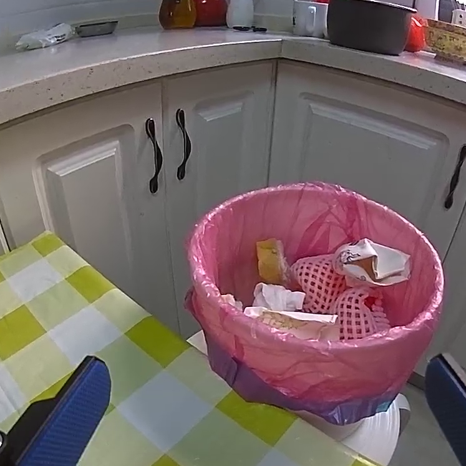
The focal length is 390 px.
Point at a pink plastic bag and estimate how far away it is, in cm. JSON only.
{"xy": [344, 381], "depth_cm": 28.6}
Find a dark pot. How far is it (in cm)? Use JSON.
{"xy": [375, 26], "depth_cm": 60.8}
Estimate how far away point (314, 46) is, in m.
0.66
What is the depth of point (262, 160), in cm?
86.9
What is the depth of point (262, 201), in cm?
42.9
